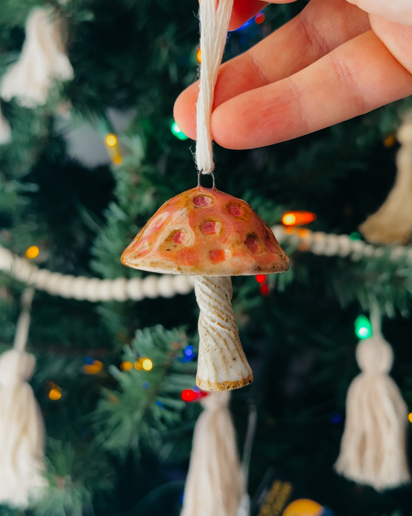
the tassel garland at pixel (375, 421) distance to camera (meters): 0.24
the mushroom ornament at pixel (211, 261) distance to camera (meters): 0.15
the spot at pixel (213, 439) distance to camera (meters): 0.22
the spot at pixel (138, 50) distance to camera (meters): 0.25
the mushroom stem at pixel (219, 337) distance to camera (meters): 0.17
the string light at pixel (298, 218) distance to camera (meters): 0.24
